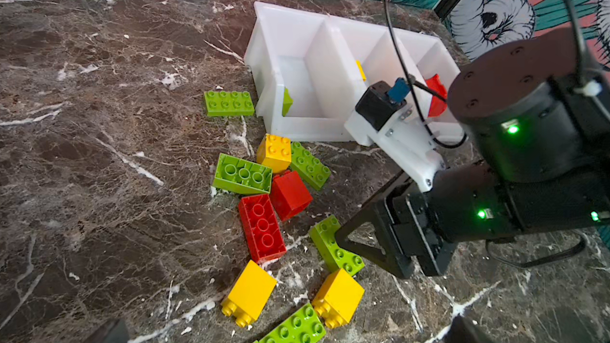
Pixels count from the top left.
1. Cropping steadily from the left border, which object starts losing pixels first: the yellow lego at (242, 305) or the green brick at (339, 259)?
The yellow lego.
2. Cropping away the lower part of the picture bit by bit, which of the yellow brick at (275, 154) or the green brick at (339, 259) is the last to remain?
The yellow brick.
3. If you cut the photo vertically between the yellow lego at (242, 305) and the green brick at (339, 259), would the green brick at (339, 259) be on the right-hand piece?
Yes.
